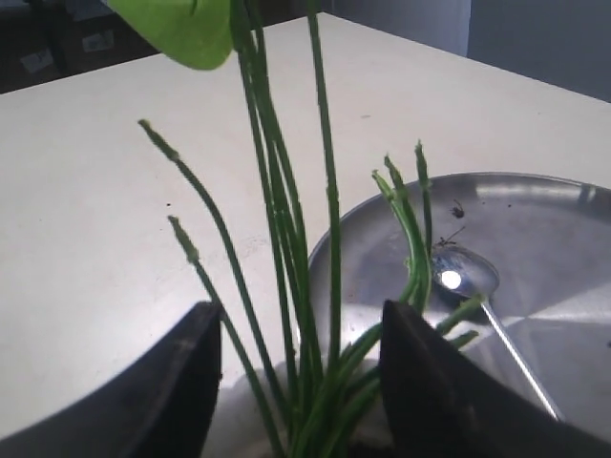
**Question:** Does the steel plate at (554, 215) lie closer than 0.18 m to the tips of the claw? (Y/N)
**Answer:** N

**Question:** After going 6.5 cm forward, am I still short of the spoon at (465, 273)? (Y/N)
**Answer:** Y

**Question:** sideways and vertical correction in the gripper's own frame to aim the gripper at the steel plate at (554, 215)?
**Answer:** 0.178 m right; 0.048 m down

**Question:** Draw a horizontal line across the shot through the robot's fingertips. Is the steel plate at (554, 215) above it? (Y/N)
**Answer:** Y

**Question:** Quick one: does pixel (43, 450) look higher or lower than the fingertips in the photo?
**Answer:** lower

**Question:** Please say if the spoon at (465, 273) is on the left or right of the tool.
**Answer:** right

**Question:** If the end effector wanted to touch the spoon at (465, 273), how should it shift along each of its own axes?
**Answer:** 0.104 m right; 0.070 m down; 0.163 m forward

